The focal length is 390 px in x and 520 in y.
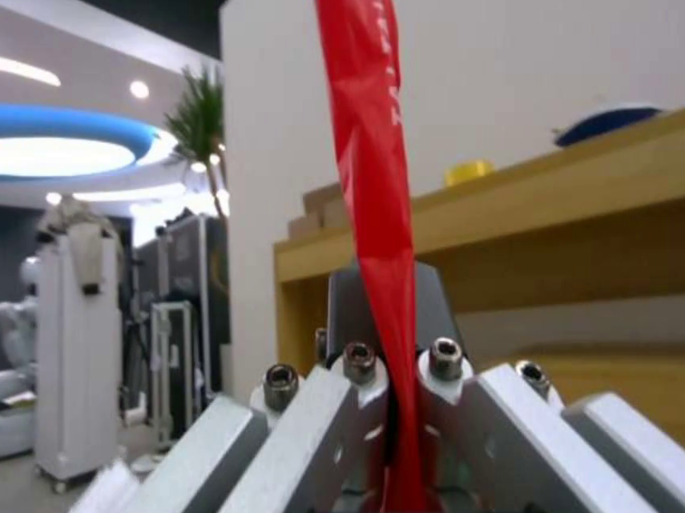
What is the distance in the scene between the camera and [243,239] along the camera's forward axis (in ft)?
7.155

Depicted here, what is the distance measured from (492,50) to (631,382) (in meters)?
0.911

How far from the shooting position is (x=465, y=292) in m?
1.223

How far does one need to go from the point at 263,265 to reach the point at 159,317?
1.008m

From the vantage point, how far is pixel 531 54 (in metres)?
1.197

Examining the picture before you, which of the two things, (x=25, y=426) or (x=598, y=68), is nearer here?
(x=598, y=68)

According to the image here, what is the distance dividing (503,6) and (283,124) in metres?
1.082

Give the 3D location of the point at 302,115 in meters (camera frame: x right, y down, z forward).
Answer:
(-0.192, -0.506, 1.861)

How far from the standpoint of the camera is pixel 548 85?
3.820 ft

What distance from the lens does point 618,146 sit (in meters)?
0.686

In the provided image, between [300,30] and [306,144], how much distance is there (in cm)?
41.5

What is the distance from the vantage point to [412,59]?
1447mm

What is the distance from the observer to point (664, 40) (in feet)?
3.263

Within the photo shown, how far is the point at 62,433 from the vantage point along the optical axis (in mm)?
2036

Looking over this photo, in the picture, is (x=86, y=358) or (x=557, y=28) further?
(x=86, y=358)

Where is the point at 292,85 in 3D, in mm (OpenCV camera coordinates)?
(-248, -632, 1910)
